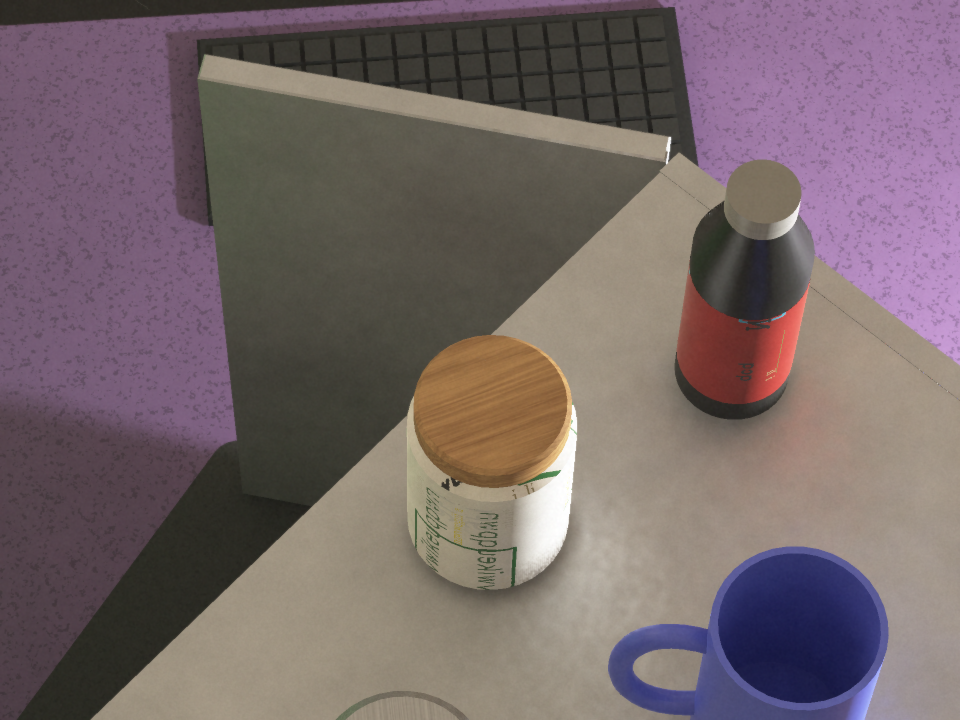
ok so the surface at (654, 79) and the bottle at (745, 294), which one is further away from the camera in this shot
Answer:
surface at (654, 79)
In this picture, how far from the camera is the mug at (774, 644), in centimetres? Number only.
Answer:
133
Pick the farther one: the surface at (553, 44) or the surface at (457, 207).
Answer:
surface at (553, 44)
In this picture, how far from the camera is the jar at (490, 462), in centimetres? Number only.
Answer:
127
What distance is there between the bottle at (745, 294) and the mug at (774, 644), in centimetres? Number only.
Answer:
15
